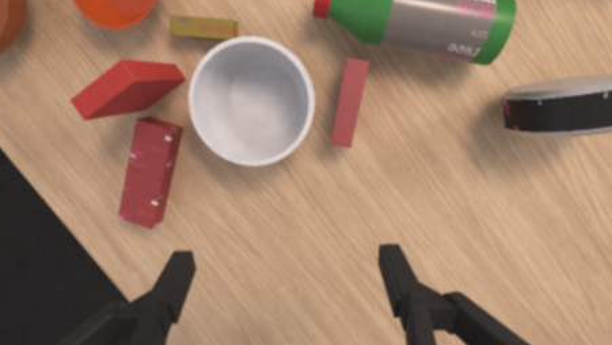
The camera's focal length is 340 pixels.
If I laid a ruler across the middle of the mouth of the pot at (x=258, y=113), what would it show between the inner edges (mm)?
~98 millimeters

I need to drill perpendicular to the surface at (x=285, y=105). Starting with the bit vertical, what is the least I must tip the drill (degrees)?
~0 deg

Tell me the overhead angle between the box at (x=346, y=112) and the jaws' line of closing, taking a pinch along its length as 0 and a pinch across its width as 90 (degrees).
~78 deg

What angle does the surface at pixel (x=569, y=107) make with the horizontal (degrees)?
~27 deg

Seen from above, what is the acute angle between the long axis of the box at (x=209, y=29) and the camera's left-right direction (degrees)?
~5 deg

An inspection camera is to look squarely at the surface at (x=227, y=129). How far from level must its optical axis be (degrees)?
~18 deg

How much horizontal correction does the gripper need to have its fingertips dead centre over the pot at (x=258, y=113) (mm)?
~82 millimeters

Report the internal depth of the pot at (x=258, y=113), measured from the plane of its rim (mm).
~58 millimeters

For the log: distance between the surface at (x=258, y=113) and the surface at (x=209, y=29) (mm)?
~90 millimeters

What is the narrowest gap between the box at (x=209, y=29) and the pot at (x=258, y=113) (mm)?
~13 millimeters

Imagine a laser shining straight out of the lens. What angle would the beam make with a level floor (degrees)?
~74 deg

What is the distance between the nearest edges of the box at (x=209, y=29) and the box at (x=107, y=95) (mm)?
~26 millimeters

